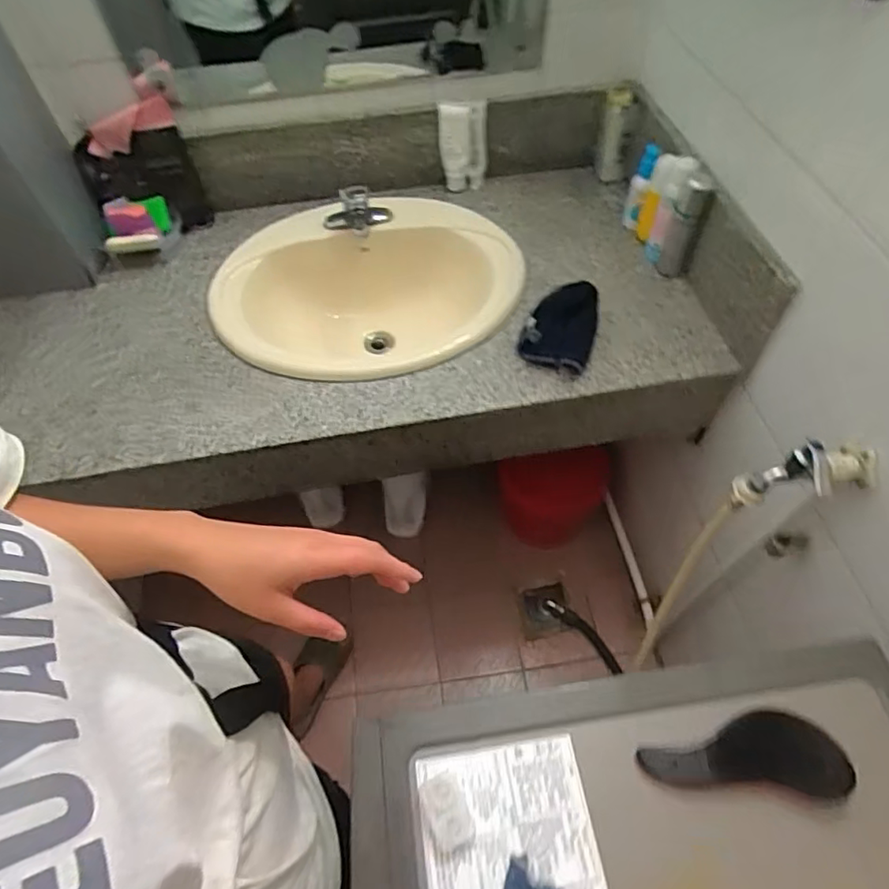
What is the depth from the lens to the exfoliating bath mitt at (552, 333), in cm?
90.1
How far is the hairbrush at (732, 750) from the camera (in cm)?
53.0
